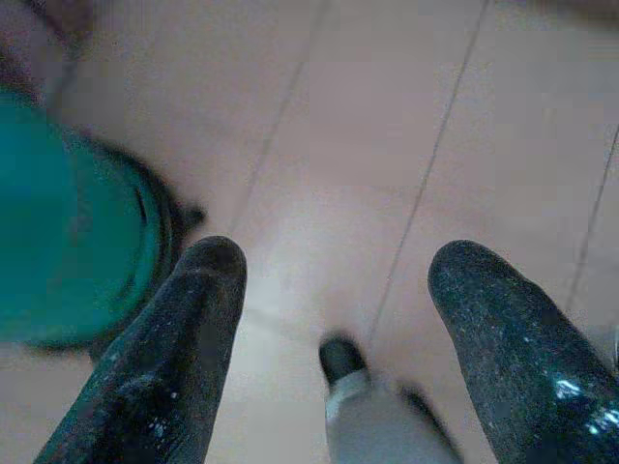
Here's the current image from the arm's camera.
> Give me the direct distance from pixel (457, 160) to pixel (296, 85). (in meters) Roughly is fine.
0.32 meters
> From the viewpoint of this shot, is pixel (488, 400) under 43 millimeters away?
no
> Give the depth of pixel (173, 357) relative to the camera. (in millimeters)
60 millimeters
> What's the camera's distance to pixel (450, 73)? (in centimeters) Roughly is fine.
70 centimeters
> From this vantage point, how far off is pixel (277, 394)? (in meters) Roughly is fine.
0.63 meters
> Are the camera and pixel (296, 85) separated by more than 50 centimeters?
yes
